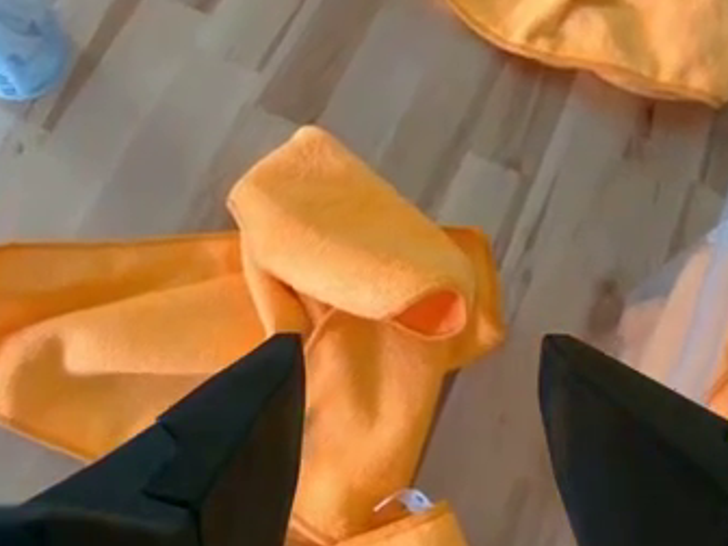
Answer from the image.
(1) Determine whether the gripper lies to the right or left of the crumpled orange towels @ (317, 321) in image coordinates.
Solution: right
(2) If the gripper moves 20 inches forward, will its fingertips overshoot the crumpled orange towels @ (317, 321)?
Solution: Yes.
